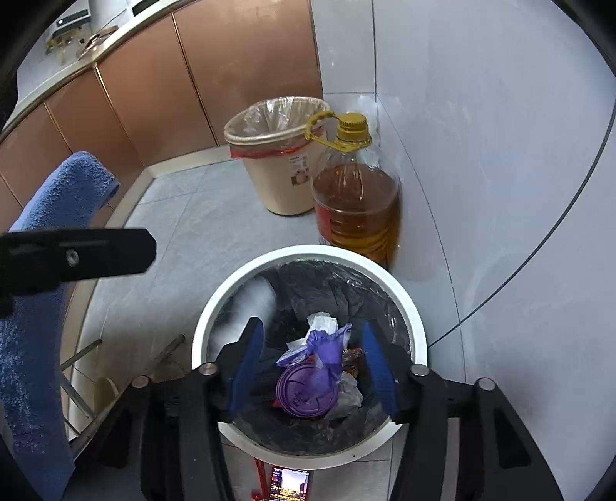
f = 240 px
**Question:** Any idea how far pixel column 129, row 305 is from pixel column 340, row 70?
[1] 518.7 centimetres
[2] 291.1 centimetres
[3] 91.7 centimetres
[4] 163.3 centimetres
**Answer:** [3]

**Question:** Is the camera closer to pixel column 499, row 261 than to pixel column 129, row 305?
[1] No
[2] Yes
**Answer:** [2]

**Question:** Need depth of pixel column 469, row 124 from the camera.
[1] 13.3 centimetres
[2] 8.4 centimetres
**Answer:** [1]

